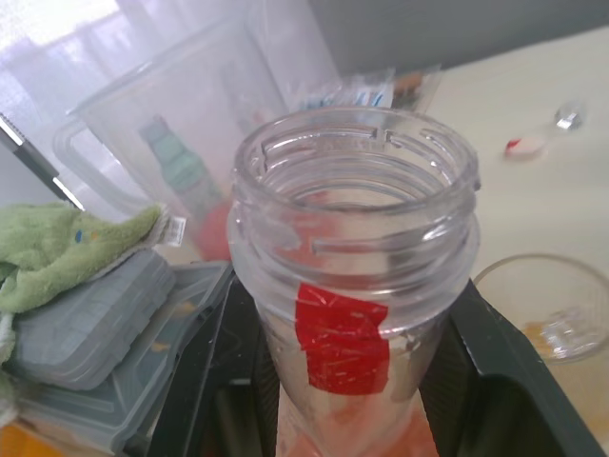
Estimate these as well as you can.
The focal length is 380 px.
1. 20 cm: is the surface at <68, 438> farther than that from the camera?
Yep
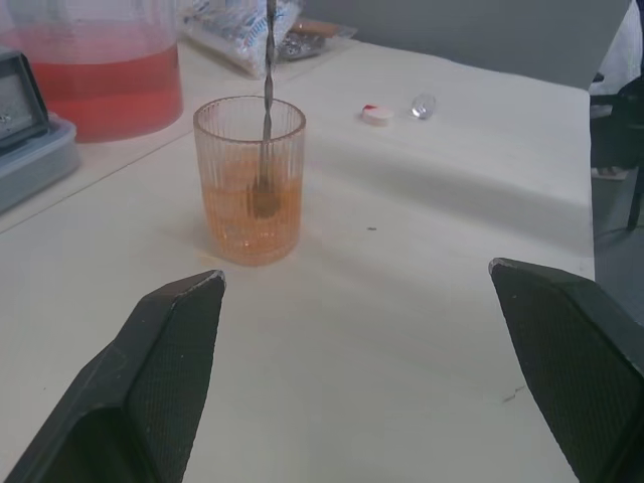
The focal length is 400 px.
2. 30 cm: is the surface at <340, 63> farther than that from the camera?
Yep
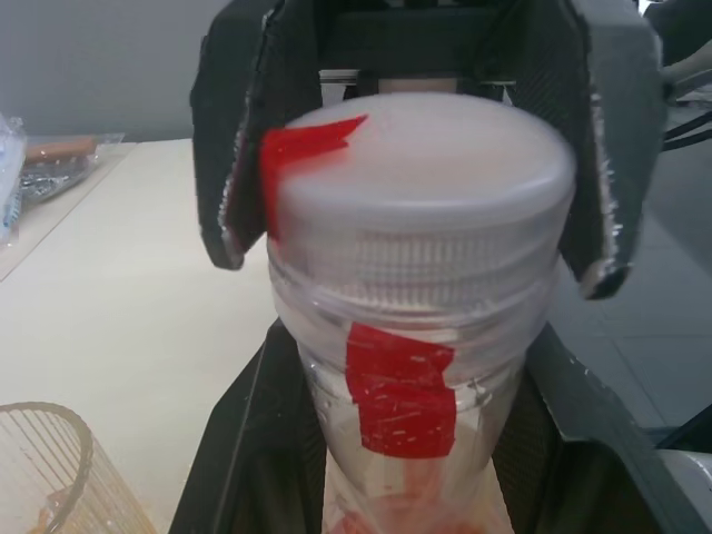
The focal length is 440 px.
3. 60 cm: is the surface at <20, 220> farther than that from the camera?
Nope
